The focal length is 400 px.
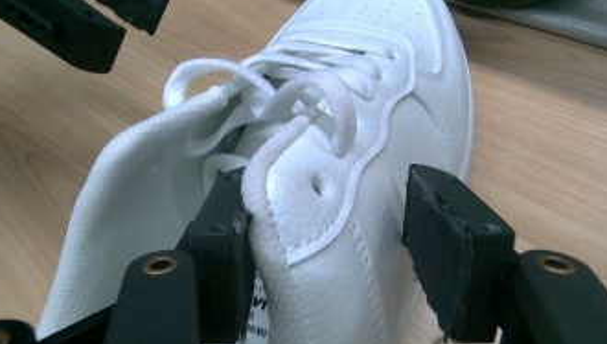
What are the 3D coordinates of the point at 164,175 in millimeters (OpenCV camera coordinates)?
(-35, 1, 99)

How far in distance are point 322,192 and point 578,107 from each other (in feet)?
0.59

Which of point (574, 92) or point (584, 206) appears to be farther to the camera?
point (574, 92)

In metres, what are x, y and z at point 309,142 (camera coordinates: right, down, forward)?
(0.001, -0.007, 0.089)

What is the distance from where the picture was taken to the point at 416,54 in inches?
5.97

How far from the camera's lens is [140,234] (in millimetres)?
97

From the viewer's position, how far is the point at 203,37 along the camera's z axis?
0.28m

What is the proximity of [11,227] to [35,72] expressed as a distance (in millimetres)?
135

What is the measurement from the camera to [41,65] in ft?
1.00

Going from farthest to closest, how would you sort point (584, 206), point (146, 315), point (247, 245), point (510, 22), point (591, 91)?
point (510, 22) → point (591, 91) → point (584, 206) → point (247, 245) → point (146, 315)

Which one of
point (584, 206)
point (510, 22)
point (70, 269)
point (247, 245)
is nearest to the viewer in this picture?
point (247, 245)

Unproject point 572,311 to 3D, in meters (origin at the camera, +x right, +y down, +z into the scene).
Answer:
(0.039, 0.020, 0.057)

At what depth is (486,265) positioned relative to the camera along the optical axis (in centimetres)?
7.1

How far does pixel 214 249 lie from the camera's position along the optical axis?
0.225ft

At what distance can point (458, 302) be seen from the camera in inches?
2.88

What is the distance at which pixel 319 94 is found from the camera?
98mm

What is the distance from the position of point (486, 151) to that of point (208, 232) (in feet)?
0.55

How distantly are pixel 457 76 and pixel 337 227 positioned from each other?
0.362 ft

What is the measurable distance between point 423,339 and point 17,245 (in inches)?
8.49

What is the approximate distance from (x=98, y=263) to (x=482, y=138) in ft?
0.58

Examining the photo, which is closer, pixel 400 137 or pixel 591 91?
pixel 400 137

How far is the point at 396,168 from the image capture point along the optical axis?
10.4 cm

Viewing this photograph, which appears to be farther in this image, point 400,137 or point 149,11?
point 149,11
